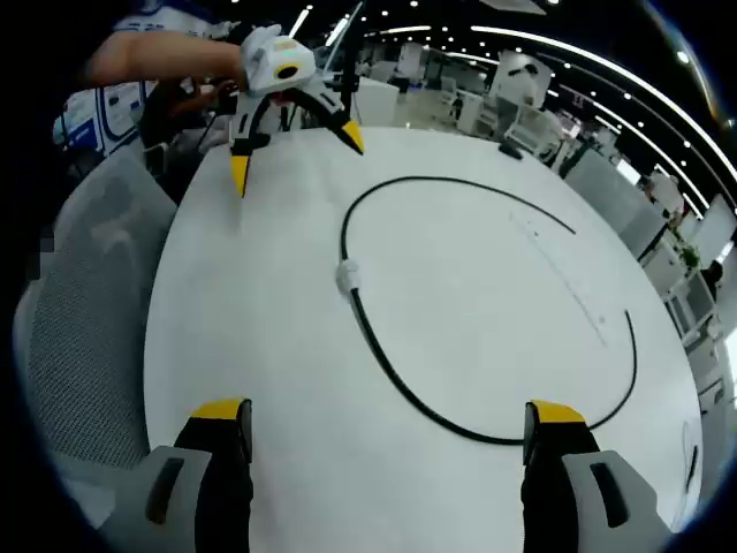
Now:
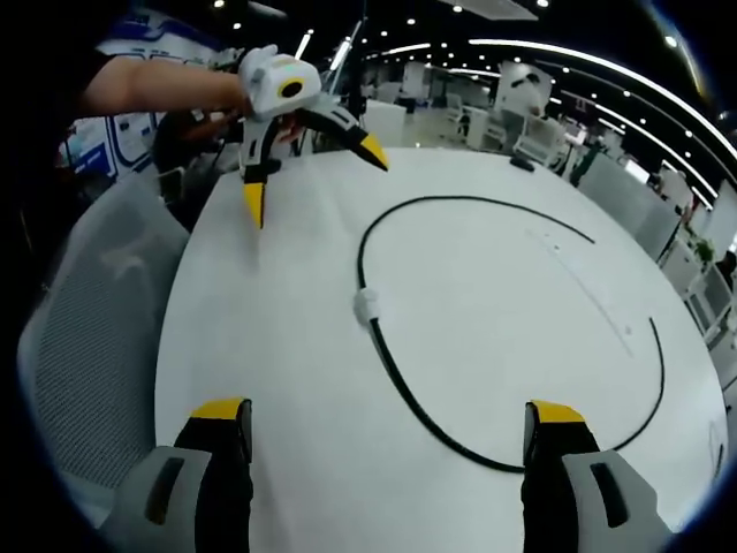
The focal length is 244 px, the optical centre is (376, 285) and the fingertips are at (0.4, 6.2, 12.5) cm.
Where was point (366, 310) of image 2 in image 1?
[347, 280]
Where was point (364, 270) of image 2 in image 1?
[347, 242]
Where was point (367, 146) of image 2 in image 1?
[348, 132]
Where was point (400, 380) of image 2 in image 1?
[379, 351]
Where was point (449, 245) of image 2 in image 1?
[433, 224]
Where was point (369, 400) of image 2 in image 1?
[349, 368]
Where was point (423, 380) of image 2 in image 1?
[401, 351]
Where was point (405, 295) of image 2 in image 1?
[386, 268]
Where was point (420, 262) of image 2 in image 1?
[403, 237]
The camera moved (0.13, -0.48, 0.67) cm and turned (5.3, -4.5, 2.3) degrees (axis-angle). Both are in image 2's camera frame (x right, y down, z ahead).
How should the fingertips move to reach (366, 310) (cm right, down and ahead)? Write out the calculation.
In image 1: (347, 280)
Lens distortion: small
Corrected for the turn = (347, 280) rotated by (-5.3, 4.5, -2.3) degrees = (367, 303)
Disparity in y = 303 − 310 = -7 px, too small to triangulate
Estimated depth ≈ 23.7 cm
Right of the camera = (x − centre x) × depth / focal length = (366 − 376) × 23.7 / 244 = -1.0 cm
Down from the camera = (y − centre y) × depth / focal length = (310 − 285) × 23.7 / 244 = 2.4 cm
From the fingertips = (right, down, depth) − fingertips = (-1.0, 2.4, 23.7) − (0.4, 6.2, 12.5) = (-1.4, -3.8, 11.2) cm
Between the fingers? no
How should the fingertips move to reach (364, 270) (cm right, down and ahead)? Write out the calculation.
In image 1: (347, 242)
Lens distortion: small
Corrected for the turn = (347, 242) rotated by (-5.3, 4.5, -2.3) degrees = (365, 266)
Disparity in y = 266 − 270 = -4 px, too small to triangulate
Estimated depth ≈ 27.6 cm
Right of the camera = (x − centre x) × depth / focal length = (364 − 376) × 27.6 / 244 = -1.4 cm
Down from the camera = (y − centre y) × depth / focal length = (270 − 285) × 27.6 / 244 = -1.7 cm
From the fingertips = (right, down, depth) − fingertips = (-1.4, -1.7, 27.6) − (0.4, 6.2, 12.5) = (-1.8, -7.9, 15.1) cm
Between the fingers? no
